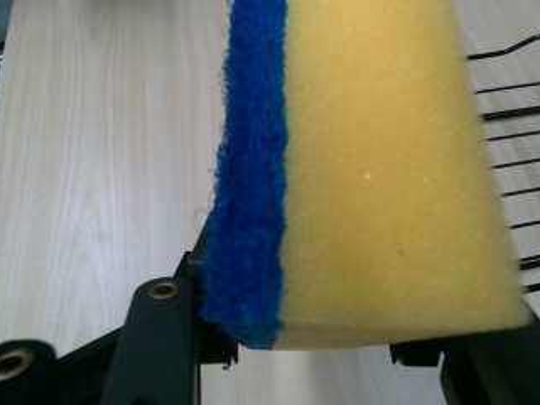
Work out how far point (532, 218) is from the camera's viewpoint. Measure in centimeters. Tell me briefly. Approximately 23.2 cm.
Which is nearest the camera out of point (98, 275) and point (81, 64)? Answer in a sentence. Point (98, 275) is closer.
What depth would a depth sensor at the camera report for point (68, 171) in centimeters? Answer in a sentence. It's 23.9 cm away.
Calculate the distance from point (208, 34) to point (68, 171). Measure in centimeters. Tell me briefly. 15.4 cm or so.
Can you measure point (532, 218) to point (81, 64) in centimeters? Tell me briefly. 33.6 cm or so.
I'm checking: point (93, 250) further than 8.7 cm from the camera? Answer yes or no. yes
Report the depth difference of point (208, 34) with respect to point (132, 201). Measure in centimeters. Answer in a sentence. Depth difference is 6.7 cm.
